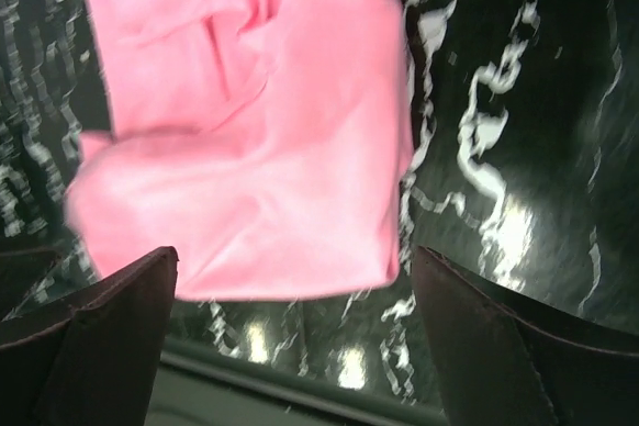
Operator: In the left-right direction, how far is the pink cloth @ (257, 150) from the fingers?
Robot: It's 2.3 centimeters left.
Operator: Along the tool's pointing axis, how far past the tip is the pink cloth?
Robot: Around 11.9 centimeters forward.
